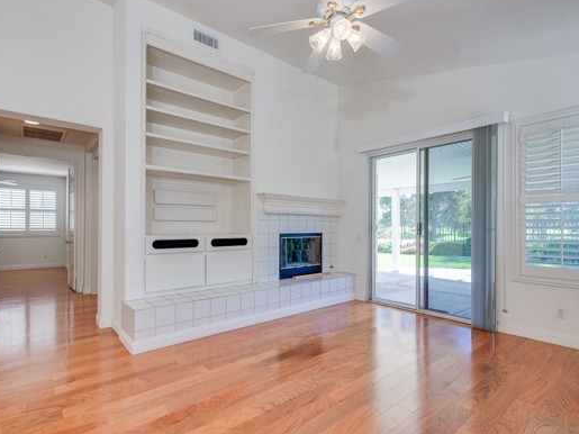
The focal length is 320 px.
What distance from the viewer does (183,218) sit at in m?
3.51

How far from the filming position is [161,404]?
179 cm

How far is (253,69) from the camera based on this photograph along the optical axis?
377 centimetres

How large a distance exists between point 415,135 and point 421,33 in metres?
1.15

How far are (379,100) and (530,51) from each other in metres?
1.61

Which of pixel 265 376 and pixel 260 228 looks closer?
pixel 265 376

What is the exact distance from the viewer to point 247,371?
2245mm

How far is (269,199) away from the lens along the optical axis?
149 inches

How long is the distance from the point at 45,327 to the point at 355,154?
420 centimetres

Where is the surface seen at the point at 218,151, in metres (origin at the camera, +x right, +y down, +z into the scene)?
(-0.83, -0.76, 3.66)

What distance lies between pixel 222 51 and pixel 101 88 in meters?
1.30

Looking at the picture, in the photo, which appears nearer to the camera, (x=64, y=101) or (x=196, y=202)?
(x=64, y=101)

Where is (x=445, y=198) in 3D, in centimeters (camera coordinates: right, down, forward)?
(179, -21, 376)

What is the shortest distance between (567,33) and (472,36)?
655 mm

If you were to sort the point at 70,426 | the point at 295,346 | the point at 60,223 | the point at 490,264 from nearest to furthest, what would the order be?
the point at 70,426 → the point at 295,346 → the point at 490,264 → the point at 60,223

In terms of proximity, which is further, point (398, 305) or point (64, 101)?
point (398, 305)

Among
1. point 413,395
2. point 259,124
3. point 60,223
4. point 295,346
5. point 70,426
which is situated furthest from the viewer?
point 60,223

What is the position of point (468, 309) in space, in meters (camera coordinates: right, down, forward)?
(1.95, 1.02, 3.56)

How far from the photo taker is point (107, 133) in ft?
10.0

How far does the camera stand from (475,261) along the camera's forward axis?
3.36 m

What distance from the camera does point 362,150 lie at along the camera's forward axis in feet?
14.5

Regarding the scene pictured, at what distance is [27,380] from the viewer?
2.00 meters

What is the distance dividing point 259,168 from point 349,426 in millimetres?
2862
